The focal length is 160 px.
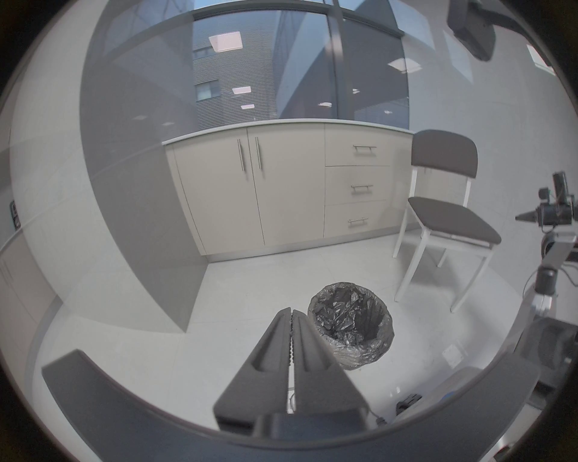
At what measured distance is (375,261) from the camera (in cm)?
91.6

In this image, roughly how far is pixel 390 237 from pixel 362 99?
4.060 ft

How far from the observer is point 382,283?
0.760 metres

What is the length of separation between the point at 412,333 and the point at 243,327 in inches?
29.25

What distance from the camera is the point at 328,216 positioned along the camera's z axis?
3.025 ft

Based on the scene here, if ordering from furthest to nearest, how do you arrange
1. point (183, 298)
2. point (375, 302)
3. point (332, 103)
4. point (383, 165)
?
point (332, 103)
point (383, 165)
point (183, 298)
point (375, 302)

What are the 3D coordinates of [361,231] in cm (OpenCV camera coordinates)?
(50.6, 0.1, 102.7)

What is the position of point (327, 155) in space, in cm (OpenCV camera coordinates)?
(19.9, -39.1, 74.5)

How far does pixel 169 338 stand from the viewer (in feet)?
1.704

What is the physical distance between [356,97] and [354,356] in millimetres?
1700

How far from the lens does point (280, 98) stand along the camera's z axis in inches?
40.40

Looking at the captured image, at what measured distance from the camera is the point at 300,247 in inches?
42.04

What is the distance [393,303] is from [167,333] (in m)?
1.100

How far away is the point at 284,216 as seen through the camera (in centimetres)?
87.5

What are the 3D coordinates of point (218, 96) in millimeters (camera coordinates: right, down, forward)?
(-562, -1083, 935)

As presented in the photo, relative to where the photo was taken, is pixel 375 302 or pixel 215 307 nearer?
pixel 375 302

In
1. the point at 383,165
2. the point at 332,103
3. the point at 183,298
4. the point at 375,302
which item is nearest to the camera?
the point at 375,302

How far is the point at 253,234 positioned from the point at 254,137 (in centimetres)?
51.9

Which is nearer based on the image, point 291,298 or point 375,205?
point 291,298

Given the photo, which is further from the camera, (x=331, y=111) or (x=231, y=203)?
(x=331, y=111)

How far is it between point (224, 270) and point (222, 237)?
0.227 m

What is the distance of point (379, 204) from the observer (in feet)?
3.091

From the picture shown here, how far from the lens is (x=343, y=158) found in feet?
2.504
